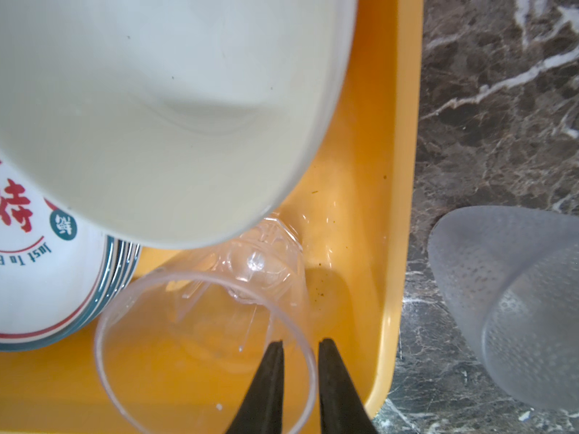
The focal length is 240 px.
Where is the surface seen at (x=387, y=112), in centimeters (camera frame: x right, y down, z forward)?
(3.4, -3.4, 8.2)

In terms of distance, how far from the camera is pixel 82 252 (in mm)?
152

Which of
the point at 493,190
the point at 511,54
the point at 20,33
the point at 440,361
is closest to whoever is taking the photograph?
the point at 20,33

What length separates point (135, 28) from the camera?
0.317ft

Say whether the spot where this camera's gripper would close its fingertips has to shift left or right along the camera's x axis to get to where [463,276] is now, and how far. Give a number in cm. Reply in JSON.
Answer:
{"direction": "right", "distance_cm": 7.5}

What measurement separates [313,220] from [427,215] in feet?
0.250

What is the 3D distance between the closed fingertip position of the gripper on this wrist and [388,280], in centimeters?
4.4

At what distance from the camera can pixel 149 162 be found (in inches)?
3.62

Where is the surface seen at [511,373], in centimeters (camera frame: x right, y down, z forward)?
(8.9, 5.8, 9.3)

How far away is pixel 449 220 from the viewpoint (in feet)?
0.483

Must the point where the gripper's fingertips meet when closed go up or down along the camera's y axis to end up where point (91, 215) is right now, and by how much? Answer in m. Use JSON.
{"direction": "up", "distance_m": 0.050}

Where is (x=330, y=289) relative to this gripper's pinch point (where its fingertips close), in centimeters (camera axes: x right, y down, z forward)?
(2.6, -0.1, 7.9)

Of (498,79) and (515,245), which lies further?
(498,79)

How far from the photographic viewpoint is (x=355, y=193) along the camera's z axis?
0.148 metres

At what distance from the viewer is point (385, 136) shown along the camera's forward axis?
8.5cm

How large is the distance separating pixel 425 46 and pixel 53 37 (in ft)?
0.541

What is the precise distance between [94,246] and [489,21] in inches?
9.73

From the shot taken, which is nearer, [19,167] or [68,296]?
[19,167]

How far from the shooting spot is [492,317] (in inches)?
3.52

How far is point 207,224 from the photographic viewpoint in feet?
0.242

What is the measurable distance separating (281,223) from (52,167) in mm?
112

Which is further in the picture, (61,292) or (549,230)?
(61,292)

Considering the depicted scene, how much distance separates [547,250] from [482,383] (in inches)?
6.66

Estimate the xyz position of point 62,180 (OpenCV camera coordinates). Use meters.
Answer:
(-0.073, -0.011, 0.082)

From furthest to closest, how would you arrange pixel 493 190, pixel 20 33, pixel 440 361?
pixel 440 361, pixel 493 190, pixel 20 33

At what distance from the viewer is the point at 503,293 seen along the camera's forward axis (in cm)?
8.8
